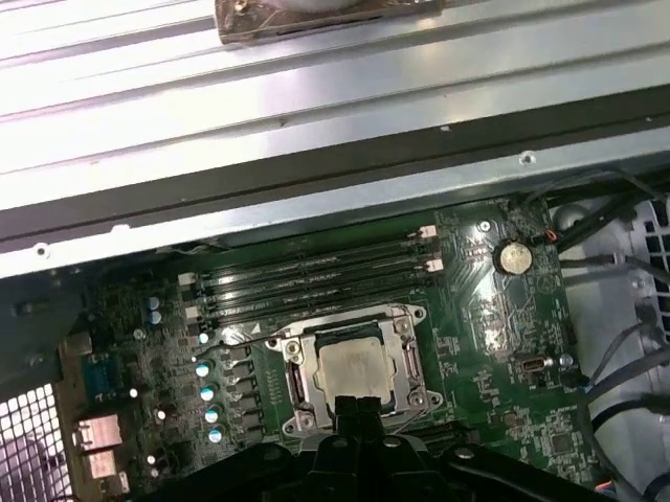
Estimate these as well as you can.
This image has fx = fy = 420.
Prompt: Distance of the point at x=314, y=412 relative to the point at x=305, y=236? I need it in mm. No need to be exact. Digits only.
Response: 110

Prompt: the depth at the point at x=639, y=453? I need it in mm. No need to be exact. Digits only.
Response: 277

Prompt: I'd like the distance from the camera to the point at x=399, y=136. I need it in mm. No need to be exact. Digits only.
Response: 115

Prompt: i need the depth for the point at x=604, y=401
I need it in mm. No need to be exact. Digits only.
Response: 276

